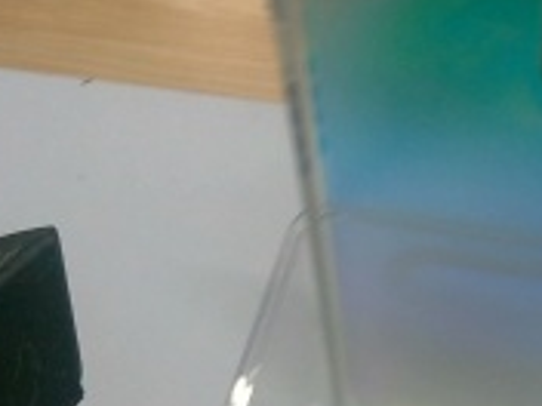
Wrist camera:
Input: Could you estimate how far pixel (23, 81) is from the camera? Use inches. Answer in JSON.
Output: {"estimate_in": 13.8}
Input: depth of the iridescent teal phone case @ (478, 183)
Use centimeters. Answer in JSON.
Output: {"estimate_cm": 14.5}
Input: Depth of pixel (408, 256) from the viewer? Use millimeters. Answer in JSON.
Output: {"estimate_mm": 165}
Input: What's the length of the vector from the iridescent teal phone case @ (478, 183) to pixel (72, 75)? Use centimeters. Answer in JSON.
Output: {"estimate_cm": 27.9}
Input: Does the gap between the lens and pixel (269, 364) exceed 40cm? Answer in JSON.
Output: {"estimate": false}
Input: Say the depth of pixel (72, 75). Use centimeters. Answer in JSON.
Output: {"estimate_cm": 37.3}
